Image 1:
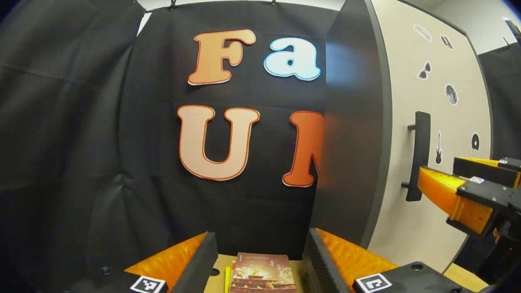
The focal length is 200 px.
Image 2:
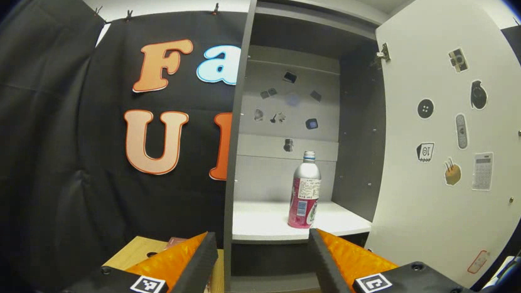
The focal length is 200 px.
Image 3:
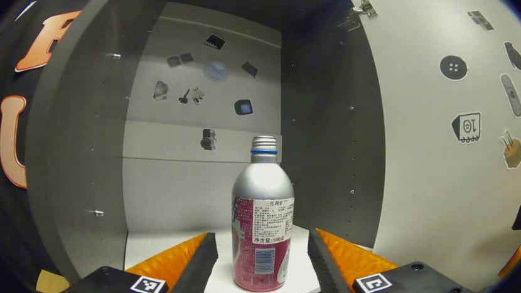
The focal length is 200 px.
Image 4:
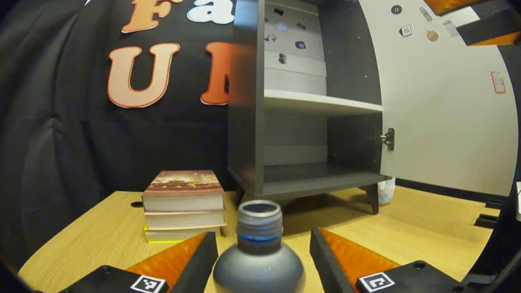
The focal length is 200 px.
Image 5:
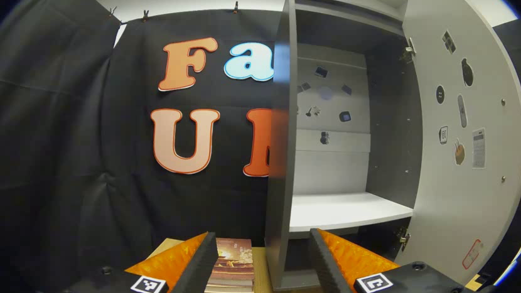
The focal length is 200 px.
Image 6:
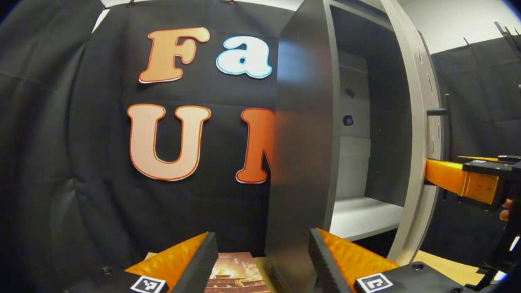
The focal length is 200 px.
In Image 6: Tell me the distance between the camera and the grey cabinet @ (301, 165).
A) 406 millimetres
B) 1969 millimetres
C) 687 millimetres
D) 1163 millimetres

A

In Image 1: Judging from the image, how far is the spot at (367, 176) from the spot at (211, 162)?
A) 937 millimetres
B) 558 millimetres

B

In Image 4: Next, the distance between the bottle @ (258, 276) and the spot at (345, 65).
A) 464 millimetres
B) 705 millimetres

B

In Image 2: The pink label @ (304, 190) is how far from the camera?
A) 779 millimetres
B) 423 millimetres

B

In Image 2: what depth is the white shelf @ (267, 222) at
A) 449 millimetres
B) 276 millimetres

A

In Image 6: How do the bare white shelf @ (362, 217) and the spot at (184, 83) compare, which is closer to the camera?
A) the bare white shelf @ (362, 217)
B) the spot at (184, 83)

A

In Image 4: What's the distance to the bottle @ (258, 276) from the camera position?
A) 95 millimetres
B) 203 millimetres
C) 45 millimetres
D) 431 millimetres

A

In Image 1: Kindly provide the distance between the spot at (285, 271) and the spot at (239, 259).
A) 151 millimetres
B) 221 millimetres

A

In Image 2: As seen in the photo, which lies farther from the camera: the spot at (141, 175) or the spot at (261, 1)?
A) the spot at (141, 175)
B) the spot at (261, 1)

A

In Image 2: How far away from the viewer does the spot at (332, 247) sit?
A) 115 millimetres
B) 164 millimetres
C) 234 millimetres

A

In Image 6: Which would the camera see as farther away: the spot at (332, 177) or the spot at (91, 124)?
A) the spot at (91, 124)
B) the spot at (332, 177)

A

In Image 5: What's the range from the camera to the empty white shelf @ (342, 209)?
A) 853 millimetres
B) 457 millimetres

B

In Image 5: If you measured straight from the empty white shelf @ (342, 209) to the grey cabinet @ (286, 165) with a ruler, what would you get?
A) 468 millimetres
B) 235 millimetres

B

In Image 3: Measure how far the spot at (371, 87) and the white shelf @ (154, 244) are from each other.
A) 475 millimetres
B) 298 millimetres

A

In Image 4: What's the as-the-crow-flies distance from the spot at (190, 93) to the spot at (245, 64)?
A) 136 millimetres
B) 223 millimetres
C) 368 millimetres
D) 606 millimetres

C

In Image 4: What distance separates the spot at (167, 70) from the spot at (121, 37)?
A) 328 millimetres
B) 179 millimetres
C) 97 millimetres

A

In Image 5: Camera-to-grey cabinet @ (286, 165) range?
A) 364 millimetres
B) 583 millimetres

A

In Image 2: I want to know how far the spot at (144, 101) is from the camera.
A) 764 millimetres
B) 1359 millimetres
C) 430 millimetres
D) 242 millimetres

A

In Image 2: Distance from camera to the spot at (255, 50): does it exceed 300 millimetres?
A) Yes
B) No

A

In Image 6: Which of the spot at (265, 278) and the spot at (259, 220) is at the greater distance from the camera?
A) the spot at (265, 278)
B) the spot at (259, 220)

B

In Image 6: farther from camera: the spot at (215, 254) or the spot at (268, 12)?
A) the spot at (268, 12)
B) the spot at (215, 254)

A

